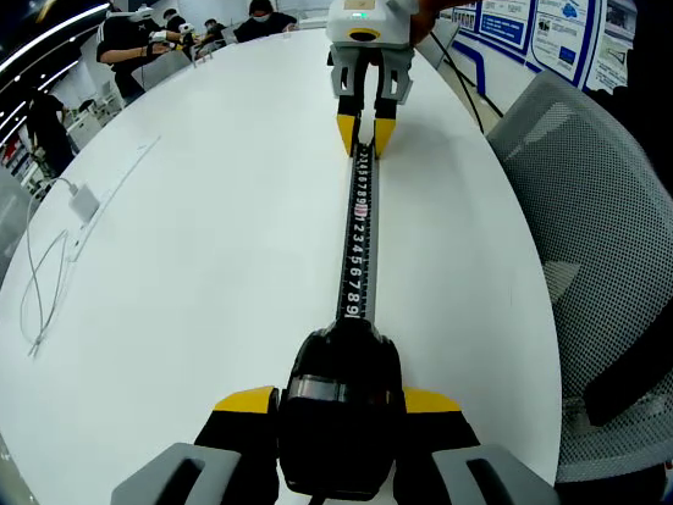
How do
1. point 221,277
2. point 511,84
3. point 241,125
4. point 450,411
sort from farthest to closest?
point 511,84 → point 241,125 → point 221,277 → point 450,411

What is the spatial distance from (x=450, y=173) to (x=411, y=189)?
5.9 centimetres

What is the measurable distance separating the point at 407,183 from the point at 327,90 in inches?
11.64

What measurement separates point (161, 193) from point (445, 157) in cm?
36.4

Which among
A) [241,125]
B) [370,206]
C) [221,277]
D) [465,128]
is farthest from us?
[241,125]

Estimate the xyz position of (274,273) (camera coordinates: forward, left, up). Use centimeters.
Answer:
(20.3, 5.0, -1.7)

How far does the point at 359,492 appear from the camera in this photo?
0.065 meters

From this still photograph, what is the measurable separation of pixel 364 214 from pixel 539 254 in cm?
19.8

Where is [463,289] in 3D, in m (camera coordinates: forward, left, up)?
(0.185, -0.100, -0.028)

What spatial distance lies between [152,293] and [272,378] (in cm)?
14.7

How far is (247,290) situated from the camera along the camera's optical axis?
195 mm

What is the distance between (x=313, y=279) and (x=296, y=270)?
1.7 cm

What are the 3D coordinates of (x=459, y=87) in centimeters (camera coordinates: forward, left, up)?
(233.7, -141.3, 198.9)

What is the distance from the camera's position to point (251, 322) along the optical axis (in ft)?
0.591

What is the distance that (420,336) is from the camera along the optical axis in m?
0.167

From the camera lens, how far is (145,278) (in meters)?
0.208

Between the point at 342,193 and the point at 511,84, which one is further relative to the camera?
the point at 511,84

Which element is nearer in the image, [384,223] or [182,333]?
[182,333]

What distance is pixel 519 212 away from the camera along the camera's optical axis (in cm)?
22.5

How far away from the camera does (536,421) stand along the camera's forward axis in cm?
12.0

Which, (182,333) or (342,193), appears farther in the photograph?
(342,193)

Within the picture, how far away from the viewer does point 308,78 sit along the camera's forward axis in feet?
1.545

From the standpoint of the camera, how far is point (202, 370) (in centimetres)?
15.9
